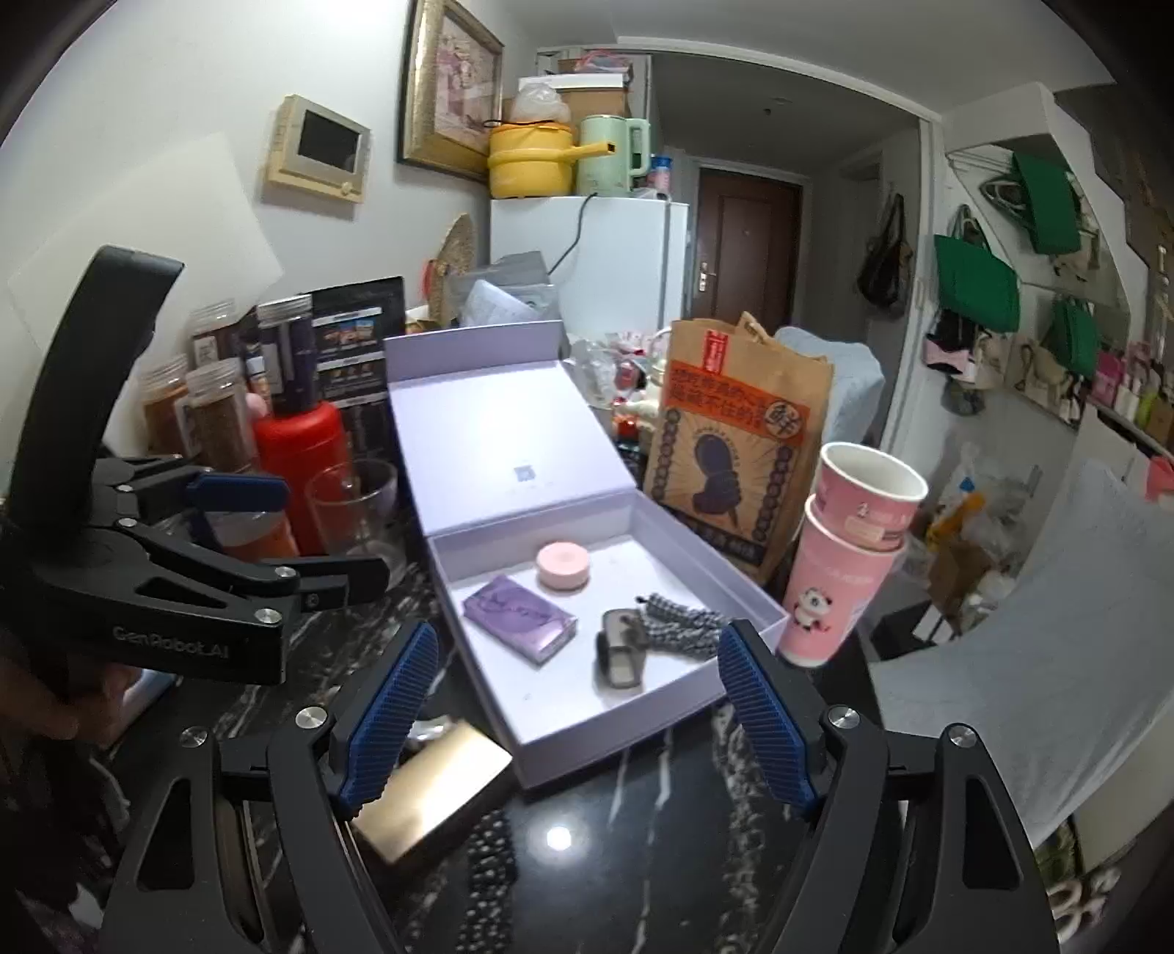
With respect to the purple palette, is the open lilac box at pixel <742, 588> on the right or the left as seen in the photo?
Right.
From where the camera sits, is the pink round case at pixel <563, 566> closer or farther than the gold case at pixel <430, 789>?
Farther.
Tell me whether the checked hair clip at pixel <679, 624> has to head closer to the camera or farther from the camera to reach the gold case at pixel <430, 789>.
Closer.
Quick check: is the pink round case at pixel <563, 566> less than 70 mm wide?
Yep.
For reaching the open lilac box at pixel <742, 588>, does the gold case at pixel <430, 789> go up or down in the picture?
Up.
Which is it in the photo: is the open lilac box at pixel <742, 588> to the left or to the right of the pink round case at pixel <563, 566>?
Right.
how far and which way, in camera directions (left/right, up/down, forward/back), is the checked hair clip at pixel <679, 624> from the open lilac box at pixel <742, 588>? Use mm. Roughly is fine.
Left: 51 mm, down: 32 mm, forward: 12 mm.
Is the gold case at pixel <430, 789> on the right-hand or left-hand side of the open lilac box at pixel <742, 588> in this picture?
Left.
